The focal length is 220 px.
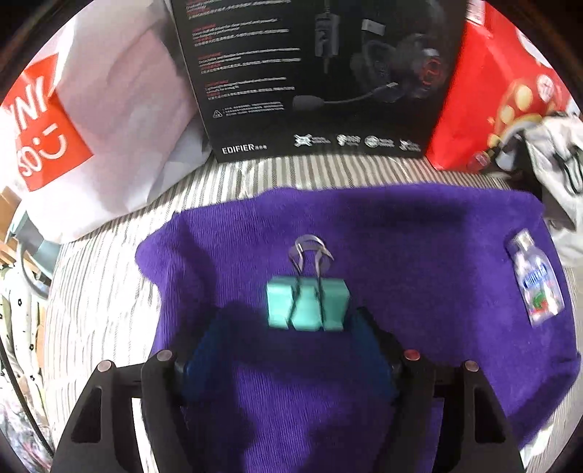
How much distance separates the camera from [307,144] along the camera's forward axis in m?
0.179

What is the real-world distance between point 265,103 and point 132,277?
17.1cm

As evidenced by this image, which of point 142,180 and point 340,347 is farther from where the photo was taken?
point 142,180

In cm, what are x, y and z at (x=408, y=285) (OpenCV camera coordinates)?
(7.6, 2.1, 12.7)

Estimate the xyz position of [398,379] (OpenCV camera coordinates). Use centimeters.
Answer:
(3.9, 4.5, 6.3)

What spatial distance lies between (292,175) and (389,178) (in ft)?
0.288

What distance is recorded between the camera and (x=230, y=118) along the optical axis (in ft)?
0.494

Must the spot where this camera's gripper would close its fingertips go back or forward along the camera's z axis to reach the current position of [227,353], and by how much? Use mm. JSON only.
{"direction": "back", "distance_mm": 18}

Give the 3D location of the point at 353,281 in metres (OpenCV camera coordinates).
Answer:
(0.039, 0.017, 0.131)

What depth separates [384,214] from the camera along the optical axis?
0.423 feet

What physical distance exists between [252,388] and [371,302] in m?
0.085

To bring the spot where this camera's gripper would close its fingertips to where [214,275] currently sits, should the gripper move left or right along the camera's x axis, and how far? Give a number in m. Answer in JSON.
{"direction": "left", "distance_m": 0.042}

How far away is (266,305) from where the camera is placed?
126 mm

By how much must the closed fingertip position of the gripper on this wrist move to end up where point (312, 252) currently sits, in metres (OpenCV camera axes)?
(0.015, -0.035, 0.004)

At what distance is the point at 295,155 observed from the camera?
18.9cm

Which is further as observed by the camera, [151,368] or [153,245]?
[153,245]

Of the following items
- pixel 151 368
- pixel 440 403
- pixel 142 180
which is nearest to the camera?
pixel 151 368

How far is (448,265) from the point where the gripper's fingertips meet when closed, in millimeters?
118

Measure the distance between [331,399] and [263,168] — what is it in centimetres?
18.3

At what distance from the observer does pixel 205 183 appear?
7.24 inches

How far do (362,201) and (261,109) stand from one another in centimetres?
10.5

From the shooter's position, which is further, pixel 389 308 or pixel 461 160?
pixel 461 160

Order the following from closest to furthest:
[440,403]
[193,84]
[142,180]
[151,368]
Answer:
1. [151,368]
2. [440,403]
3. [193,84]
4. [142,180]

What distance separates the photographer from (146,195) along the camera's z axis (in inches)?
6.12

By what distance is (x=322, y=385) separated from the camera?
0.348 ft

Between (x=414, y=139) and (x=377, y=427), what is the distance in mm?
232

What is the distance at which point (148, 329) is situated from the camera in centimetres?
13.0
